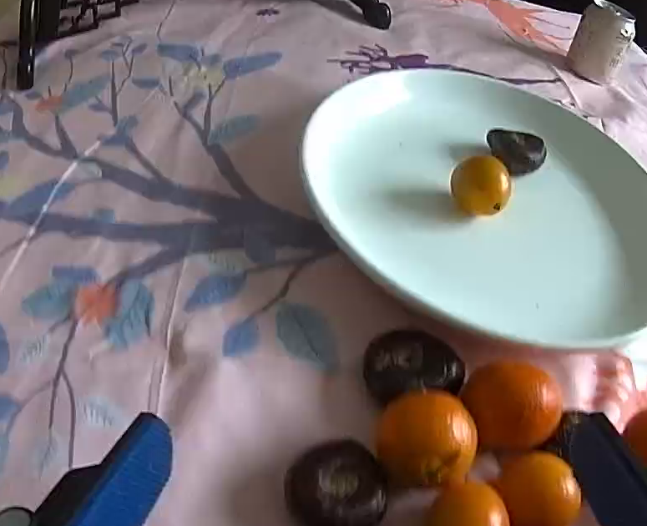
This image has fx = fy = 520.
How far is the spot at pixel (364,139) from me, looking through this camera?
About 33.6cm.
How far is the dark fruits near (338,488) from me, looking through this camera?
About 18.0cm.
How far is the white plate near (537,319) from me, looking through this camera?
About 25.5cm.
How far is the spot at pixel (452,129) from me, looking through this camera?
About 36.8cm.
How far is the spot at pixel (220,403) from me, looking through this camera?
About 21.5cm.
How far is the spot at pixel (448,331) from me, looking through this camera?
About 25.4cm.
